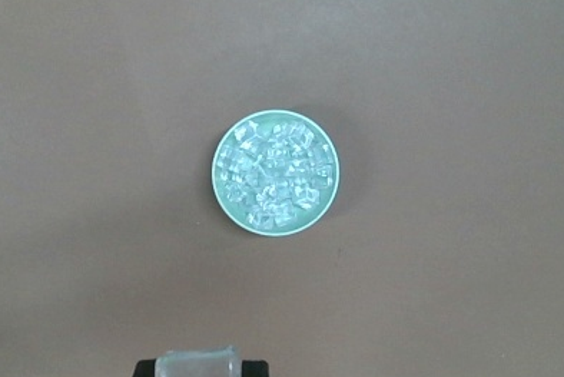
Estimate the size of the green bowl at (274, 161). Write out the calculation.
Real size: about 13.6 cm
Edges: (275, 109), (275, 235)
Apparent size = 235 - 109 = 126 px
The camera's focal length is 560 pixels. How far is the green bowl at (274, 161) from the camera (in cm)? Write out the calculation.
Distance = focal length * real size / apparent size = 560 * 13.6 / 126 = 60.4 cm
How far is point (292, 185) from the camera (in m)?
0.602
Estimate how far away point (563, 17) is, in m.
0.600
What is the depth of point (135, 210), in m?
0.648
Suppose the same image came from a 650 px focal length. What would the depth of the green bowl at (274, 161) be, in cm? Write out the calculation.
Distance = focal length * real size / apparent size = 650 * 13.6 / 126 = 70.2 cm
